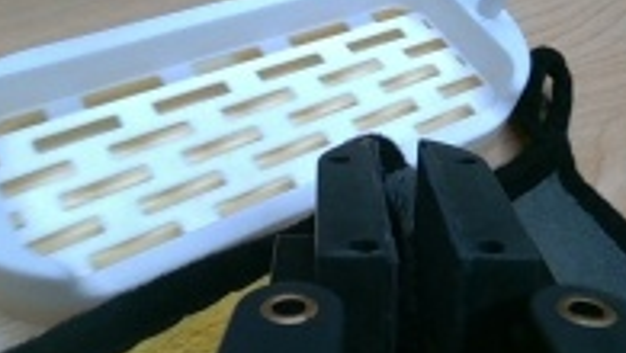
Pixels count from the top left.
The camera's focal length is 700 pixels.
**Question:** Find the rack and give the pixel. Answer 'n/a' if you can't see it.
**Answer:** (210, 126)

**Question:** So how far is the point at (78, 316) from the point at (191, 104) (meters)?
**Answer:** 0.067 metres

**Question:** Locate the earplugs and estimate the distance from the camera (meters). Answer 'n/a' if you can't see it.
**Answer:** n/a

